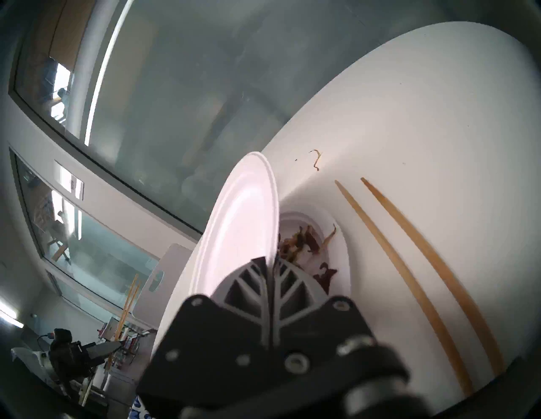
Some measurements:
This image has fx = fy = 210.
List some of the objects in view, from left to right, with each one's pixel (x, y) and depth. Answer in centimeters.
- brown food scrap: [300, 242]; 19.6 cm
- brown food scrap: [310, 241]; 18.5 cm

